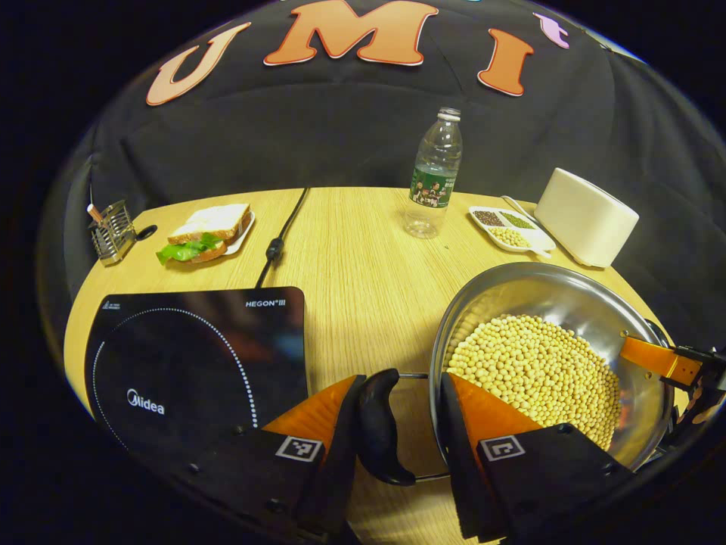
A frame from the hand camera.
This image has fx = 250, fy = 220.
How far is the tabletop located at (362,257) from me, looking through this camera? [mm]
322 mm
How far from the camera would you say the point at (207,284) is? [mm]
265 mm
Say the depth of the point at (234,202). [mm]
468 mm
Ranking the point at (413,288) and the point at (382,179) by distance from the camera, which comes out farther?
the point at (382,179)
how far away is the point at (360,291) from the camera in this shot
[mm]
271 mm
